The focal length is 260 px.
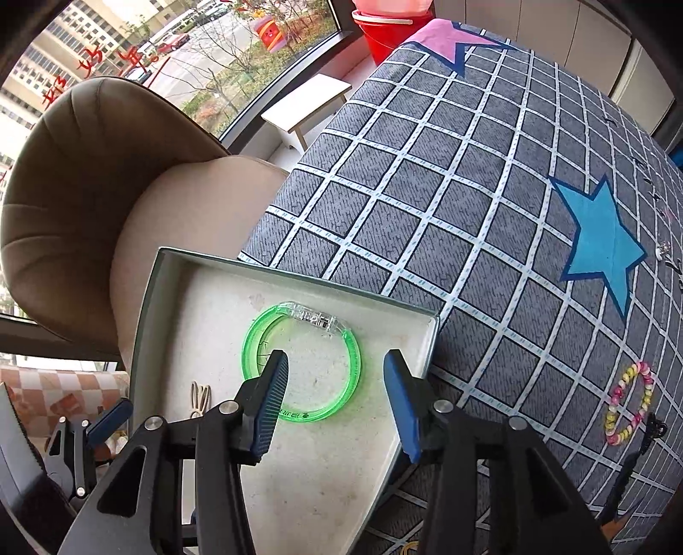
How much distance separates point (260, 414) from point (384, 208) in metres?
0.150

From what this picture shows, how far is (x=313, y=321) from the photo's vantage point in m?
0.165

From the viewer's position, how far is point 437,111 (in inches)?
6.99

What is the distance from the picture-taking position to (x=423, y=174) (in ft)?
0.566

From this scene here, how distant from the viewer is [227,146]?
2.497ft

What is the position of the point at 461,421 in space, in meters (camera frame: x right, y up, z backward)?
(0.039, -0.040, -0.067)

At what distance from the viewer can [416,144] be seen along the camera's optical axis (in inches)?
6.95

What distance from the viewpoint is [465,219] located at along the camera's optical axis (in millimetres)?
159

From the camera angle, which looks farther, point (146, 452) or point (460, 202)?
point (460, 202)

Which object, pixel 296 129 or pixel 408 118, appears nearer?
pixel 408 118

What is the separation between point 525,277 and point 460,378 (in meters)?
0.080

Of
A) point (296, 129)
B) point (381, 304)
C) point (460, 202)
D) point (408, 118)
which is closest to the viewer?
point (381, 304)

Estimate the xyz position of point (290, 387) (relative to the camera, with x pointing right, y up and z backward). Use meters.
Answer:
(-0.029, -0.063, -0.164)

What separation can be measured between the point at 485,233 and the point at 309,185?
134mm

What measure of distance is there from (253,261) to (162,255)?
0.080 metres

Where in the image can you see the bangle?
[354,363]

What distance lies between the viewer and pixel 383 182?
17.7cm

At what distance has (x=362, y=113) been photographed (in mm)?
191
